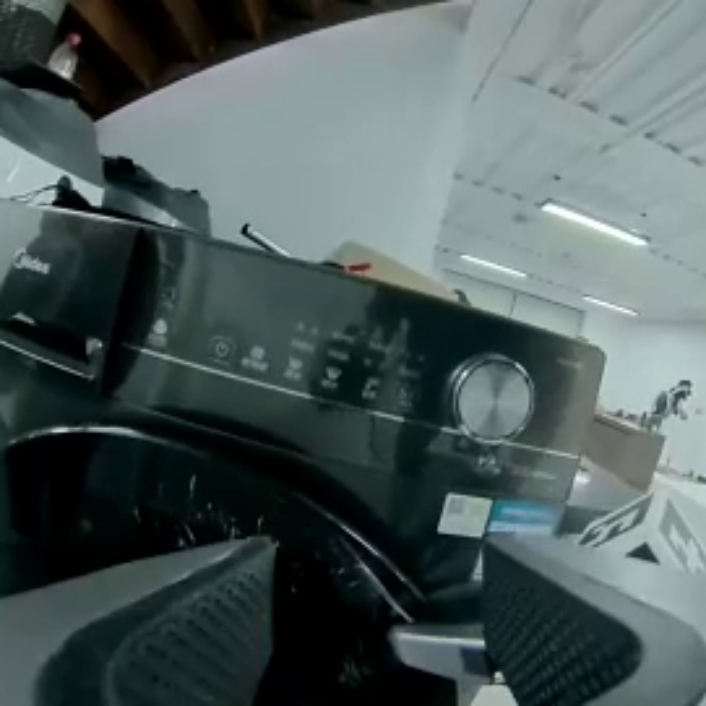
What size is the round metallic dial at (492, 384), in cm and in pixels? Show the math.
Actual size ≈ 6.4 cm
Opposite edges: (492, 353), (492, 441)
Size in the image = 441 - 353 = 88 px
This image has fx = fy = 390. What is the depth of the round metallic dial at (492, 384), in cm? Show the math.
Depth = focal length · actual size / size in the image = 390 · 6.4 / 88 = 28.4 cm
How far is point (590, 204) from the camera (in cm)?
377.4
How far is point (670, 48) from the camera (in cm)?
152.0
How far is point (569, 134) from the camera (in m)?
2.662
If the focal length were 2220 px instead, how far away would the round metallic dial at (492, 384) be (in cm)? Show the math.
Depth = focal length · actual size / size in the image = 2220 · 6.4 / 88 = 161.5 cm
